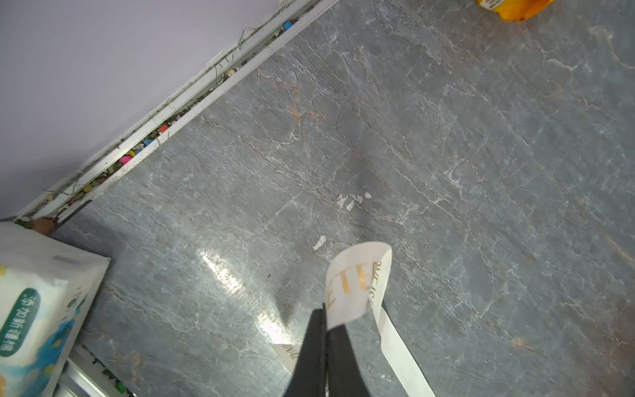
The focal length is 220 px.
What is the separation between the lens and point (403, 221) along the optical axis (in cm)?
24.5

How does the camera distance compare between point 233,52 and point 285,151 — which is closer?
point 285,151

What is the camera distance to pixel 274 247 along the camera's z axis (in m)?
0.227

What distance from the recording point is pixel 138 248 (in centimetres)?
21.2

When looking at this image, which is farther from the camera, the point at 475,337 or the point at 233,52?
the point at 475,337

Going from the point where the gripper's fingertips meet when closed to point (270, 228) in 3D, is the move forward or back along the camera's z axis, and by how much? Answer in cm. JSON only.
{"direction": "forward", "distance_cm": 13.1}

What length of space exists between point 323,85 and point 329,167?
7.7cm

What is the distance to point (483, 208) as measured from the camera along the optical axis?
257mm

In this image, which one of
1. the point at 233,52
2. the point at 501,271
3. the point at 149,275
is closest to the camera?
the point at 149,275

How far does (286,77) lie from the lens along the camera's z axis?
0.221m

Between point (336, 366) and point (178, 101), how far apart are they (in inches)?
11.10

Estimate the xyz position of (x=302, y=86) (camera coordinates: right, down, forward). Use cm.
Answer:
(-1.9, -10.1, 22.3)

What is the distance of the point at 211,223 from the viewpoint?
21.8 cm

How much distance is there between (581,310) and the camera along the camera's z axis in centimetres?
28.2

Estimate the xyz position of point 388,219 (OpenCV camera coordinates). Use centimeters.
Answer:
(7.3, 2.5, 24.2)

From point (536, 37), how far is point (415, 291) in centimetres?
30.4

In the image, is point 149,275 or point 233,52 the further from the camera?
point 233,52

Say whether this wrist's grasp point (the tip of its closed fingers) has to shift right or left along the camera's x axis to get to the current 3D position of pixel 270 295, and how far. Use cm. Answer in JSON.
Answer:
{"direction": "left", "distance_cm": 5.2}

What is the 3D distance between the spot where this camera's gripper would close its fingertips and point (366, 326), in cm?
18.1

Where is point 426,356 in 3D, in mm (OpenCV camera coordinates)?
(121, 173, 257)

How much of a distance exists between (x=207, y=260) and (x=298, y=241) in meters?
0.090

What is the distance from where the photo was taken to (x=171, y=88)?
0.790 ft

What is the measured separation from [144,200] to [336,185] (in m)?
0.185

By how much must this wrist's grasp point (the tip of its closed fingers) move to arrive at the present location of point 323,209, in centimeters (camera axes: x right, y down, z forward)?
(0.3, -3.7, 13.7)

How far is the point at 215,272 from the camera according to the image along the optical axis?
0.221 m

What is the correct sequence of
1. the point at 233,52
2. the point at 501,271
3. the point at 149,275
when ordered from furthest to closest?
the point at 501,271 > the point at 233,52 > the point at 149,275

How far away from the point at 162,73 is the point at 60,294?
0.198 meters
